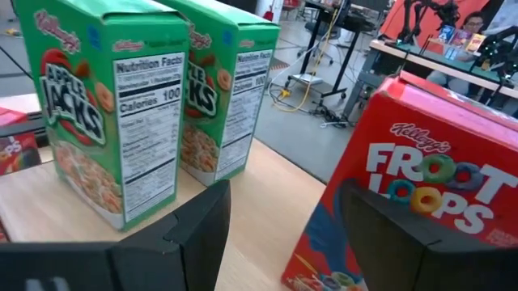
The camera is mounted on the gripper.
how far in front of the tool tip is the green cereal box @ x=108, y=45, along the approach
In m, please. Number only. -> 0.009
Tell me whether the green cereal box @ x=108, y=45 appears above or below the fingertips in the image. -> above
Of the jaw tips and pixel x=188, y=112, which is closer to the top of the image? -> pixel x=188, y=112
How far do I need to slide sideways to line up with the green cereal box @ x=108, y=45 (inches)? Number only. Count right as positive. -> -2.7
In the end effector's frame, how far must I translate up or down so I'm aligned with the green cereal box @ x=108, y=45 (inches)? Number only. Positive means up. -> 2.3
